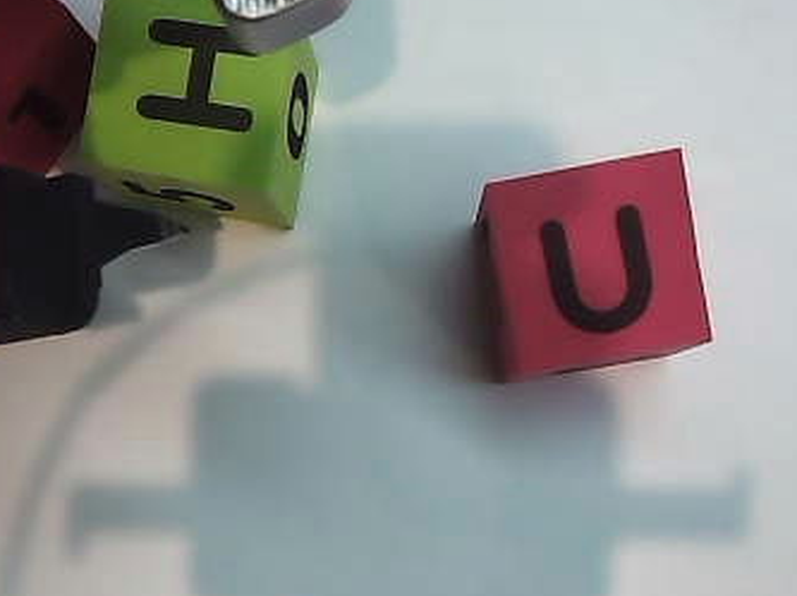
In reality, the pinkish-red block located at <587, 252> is 0.052m wide.
